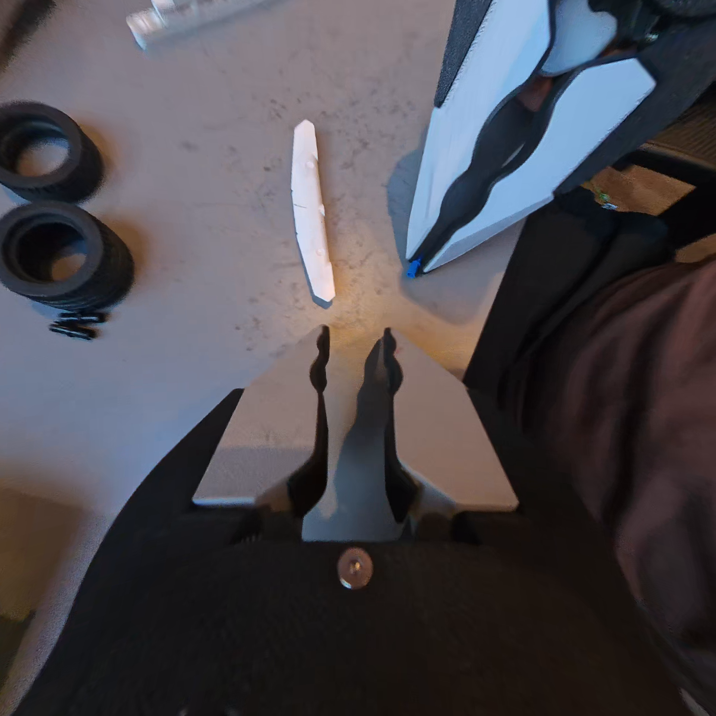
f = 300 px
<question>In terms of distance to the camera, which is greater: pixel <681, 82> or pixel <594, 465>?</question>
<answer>pixel <594, 465></answer>
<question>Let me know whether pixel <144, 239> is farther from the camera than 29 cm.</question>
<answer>Nope</answer>
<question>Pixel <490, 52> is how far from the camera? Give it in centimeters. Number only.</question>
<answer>10.9</answer>
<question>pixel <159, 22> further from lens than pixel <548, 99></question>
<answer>Yep</answer>
